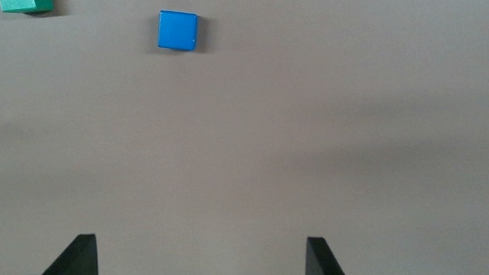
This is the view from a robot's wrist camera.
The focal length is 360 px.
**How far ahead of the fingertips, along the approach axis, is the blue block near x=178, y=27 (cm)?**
About 33.9 centimetres.

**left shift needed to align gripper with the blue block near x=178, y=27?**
Yes

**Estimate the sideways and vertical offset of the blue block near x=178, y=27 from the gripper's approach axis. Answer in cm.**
Left 5.5 centimetres; up 14.2 centimetres.

